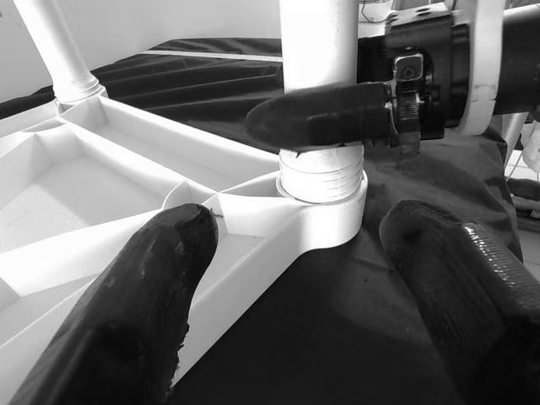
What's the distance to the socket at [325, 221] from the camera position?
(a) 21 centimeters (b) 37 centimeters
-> (a)
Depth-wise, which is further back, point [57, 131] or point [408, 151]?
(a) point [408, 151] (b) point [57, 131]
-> (b)
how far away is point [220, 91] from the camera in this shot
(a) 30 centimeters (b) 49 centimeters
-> (b)
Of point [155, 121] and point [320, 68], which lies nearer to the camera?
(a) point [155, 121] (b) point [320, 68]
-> (b)
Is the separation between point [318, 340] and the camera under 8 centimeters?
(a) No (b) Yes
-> (a)
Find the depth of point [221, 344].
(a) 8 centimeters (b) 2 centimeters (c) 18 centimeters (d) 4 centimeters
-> (c)
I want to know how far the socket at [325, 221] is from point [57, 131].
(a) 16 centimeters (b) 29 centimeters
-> (b)
